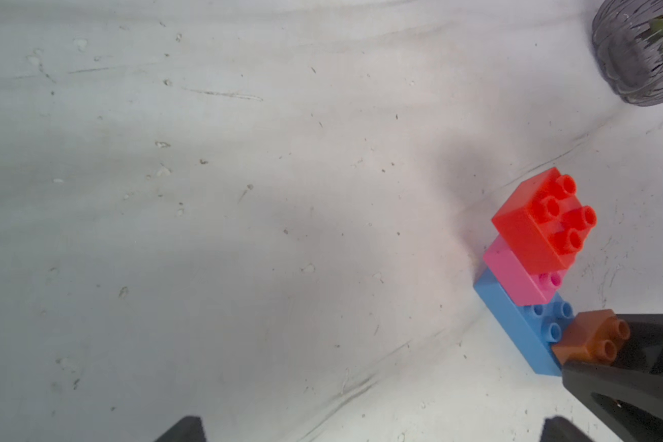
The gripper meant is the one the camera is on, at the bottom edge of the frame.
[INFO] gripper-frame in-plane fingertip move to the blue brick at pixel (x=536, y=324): right: 85 mm, down: 31 mm
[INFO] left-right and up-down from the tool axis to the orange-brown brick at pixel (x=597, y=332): right: 110 mm, down: 27 mm
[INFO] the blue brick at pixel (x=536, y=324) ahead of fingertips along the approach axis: 82 mm
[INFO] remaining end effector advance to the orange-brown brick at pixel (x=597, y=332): 71 mm
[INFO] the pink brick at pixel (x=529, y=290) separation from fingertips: 104 mm
